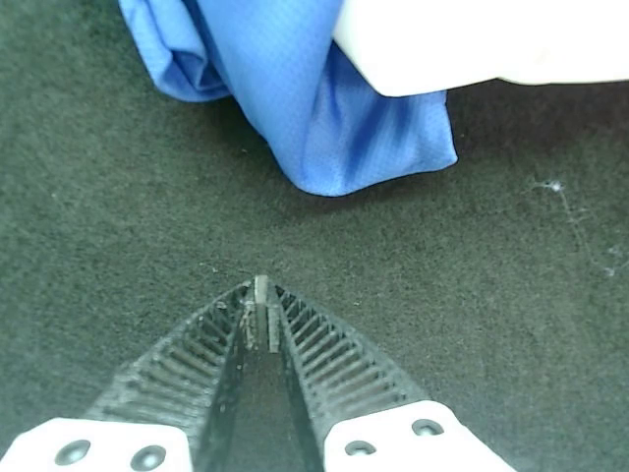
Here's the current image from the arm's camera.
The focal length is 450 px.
The spot at [376, 391] lies at roughly 89 millimetres from the camera.
In this image, the depth of the spot at [538, 358] is roughly 176 millimetres.
The spot at [48, 258] is farther from the camera than the spot at [225, 319] by 48 millimetres.
The range from the camera to the spot at [139, 131] is 160 millimetres.
Looking through the camera, the spot at [182, 383] is about 90 millimetres away.
